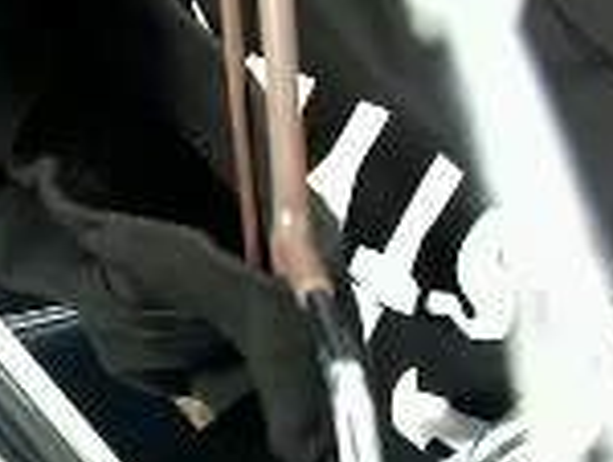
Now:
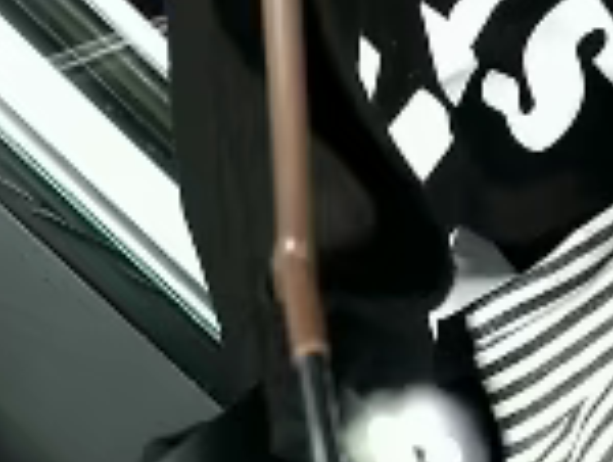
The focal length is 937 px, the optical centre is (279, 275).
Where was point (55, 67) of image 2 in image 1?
out of view
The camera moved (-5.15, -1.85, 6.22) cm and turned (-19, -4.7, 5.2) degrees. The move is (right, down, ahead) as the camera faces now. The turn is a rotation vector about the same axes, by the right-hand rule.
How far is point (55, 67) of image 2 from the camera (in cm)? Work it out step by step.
In image 1: out of view, so can't triangulate
Depth: about 40.8 cm
